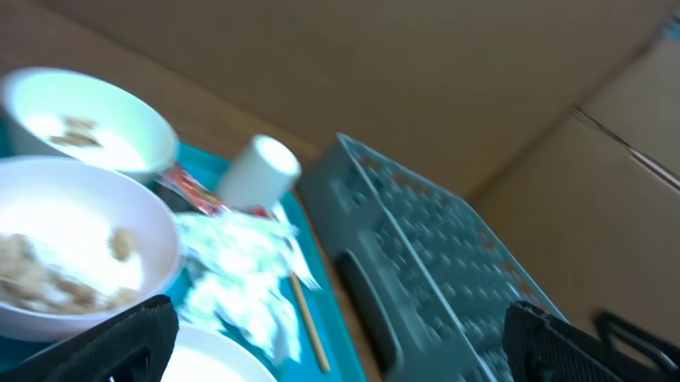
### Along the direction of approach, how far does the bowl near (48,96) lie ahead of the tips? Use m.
0.217 m.

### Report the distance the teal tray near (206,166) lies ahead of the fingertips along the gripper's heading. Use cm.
30.8 cm.

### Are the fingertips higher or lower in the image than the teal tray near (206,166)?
Lower.

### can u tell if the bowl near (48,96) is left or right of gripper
Left.

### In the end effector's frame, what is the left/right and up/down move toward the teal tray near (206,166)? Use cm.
15.8 cm left / 7.9 cm down.

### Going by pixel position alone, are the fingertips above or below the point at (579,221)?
Below.

